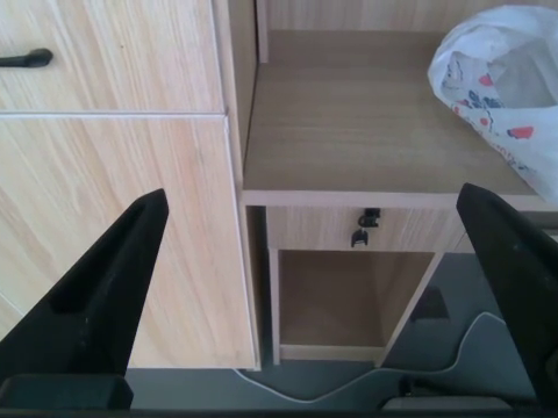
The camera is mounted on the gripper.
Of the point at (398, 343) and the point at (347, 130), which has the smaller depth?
The point at (347, 130)

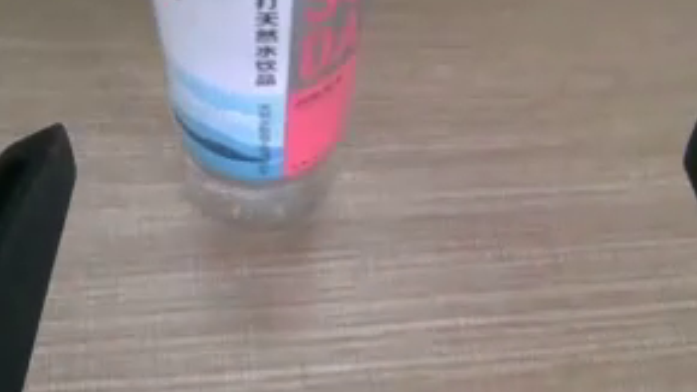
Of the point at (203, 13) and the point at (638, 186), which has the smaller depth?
The point at (203, 13)

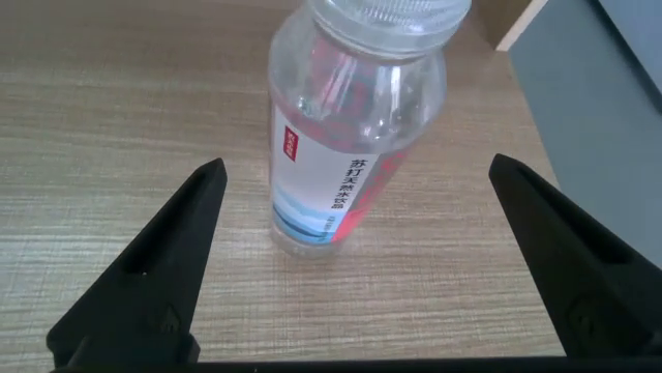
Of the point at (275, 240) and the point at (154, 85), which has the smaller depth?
The point at (275, 240)

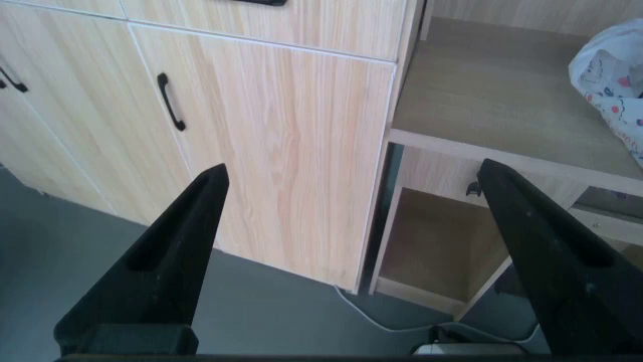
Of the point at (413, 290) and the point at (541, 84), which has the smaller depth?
The point at (541, 84)

